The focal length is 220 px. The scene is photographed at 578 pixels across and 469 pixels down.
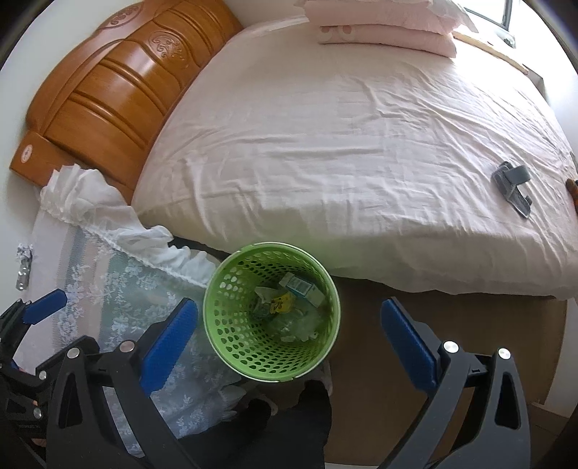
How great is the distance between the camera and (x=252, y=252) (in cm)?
44.3

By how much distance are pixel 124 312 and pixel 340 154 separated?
1.782 ft

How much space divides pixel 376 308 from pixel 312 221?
1.882ft

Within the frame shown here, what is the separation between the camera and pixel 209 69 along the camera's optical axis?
31.79 inches

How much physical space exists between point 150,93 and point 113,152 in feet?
0.958

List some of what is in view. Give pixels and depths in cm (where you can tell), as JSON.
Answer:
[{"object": "crumpled silvery scrap", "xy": [23, 264]}, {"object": "pink bed", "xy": [362, 144], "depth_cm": 48.5}, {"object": "grey clip", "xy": [512, 184]}, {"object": "basket", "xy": [223, 325], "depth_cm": 44.9}, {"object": "wrapper", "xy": [282, 301], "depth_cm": 55.5}, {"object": "wooden headboard", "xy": [108, 90]}]

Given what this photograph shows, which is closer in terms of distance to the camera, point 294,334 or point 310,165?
point 310,165

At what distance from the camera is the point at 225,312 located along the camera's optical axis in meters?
0.475

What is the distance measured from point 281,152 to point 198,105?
0.475 metres

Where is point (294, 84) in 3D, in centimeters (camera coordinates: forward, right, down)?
(61.9, 2.1, -51.4)

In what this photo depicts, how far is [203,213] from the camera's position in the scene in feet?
1.758

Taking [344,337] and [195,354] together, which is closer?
[195,354]

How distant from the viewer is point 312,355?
0.392 m

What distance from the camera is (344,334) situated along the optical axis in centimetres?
82.0

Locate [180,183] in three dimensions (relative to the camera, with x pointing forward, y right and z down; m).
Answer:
(0.582, -0.315, -0.159)

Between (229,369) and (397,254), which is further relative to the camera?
(229,369)

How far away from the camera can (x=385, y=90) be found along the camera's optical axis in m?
0.529

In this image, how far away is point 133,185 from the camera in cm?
65.9
